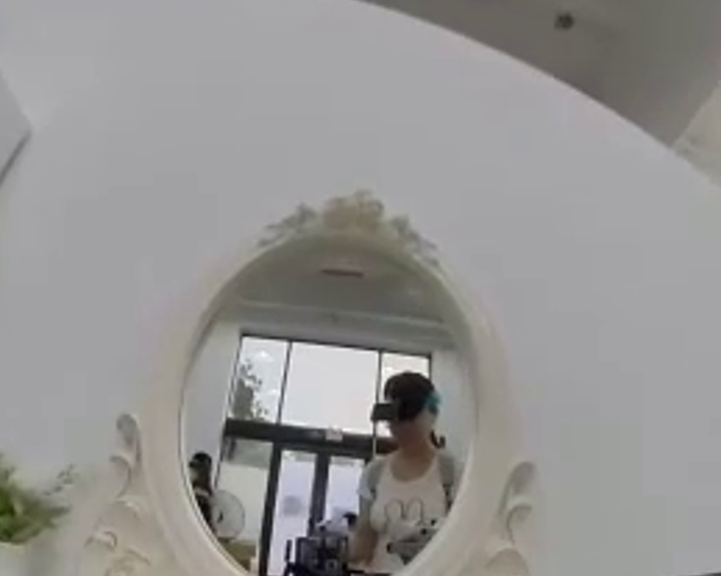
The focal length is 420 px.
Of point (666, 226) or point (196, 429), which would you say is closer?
point (196, 429)

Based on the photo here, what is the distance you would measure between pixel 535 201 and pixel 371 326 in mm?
492

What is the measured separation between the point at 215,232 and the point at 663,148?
52.25 inches

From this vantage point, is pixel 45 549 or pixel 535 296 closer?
pixel 45 549

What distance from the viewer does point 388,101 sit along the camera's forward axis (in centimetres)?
108.2

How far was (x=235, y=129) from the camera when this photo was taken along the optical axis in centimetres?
97.9

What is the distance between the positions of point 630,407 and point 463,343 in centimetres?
33.7

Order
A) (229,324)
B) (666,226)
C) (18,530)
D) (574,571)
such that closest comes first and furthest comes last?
(18,530)
(574,571)
(229,324)
(666,226)

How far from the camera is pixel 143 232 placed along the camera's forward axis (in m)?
0.797

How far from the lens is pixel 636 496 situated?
1.912 feet

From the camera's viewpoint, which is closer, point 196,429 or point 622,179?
point 196,429

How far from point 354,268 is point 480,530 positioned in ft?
1.601

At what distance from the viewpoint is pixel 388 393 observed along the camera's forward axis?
2.192 ft

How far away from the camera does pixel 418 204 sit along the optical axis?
2.864 ft

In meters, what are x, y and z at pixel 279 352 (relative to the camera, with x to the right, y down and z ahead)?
(-0.136, 0.105, 0.697)

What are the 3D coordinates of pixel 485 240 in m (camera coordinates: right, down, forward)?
(0.243, -0.098, 0.837)

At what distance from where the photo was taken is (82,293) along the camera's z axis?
0.713 metres

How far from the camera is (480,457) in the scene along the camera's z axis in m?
0.575

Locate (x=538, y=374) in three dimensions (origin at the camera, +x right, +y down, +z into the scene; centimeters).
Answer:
(30.6, 13.5, 68.4)

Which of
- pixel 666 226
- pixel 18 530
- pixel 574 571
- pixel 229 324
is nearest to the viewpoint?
pixel 18 530

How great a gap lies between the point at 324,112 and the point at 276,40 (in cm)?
42.4

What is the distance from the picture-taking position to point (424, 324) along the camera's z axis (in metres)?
0.732

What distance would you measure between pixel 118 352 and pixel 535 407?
2.328 ft
